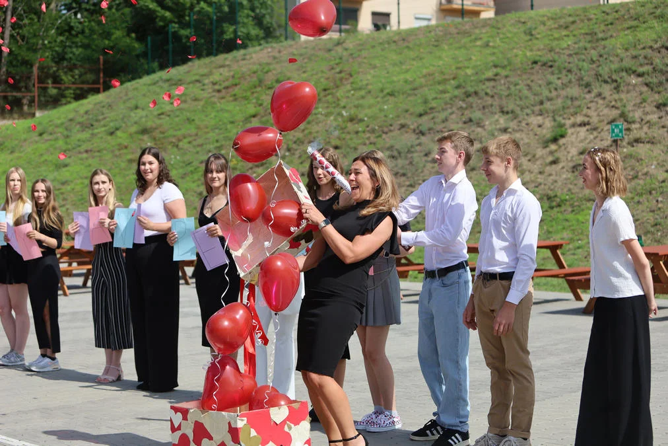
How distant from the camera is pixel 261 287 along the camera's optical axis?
32.6ft

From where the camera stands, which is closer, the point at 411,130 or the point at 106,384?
the point at 106,384

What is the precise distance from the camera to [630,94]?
50906 millimetres

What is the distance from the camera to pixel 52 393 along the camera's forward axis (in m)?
15.7

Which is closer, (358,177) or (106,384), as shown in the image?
(358,177)

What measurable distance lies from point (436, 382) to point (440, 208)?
4.21ft

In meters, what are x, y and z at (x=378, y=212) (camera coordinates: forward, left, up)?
(10.27, -0.27, 0.06)

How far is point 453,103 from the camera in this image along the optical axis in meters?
57.0

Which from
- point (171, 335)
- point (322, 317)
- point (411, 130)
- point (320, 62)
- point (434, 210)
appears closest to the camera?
point (322, 317)

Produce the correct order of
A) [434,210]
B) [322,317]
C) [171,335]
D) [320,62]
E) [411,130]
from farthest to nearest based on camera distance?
1. [320,62]
2. [411,130]
3. [171,335]
4. [434,210]
5. [322,317]

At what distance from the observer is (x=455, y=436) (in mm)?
11352

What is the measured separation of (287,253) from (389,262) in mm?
2262

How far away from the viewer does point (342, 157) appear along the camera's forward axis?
5450 cm

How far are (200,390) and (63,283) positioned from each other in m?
16.2

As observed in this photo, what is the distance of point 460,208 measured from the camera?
1150cm

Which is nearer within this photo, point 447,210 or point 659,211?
point 447,210

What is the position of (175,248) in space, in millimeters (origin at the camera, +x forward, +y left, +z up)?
(15258, 1443, -234)

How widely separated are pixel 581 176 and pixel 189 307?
1767 cm

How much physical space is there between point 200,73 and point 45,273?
187 ft

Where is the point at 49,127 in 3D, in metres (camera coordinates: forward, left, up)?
(72.06, 12.23, 4.11)

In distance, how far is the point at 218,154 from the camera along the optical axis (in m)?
15.1

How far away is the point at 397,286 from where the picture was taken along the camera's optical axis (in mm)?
13156

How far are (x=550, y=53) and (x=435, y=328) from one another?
4752cm
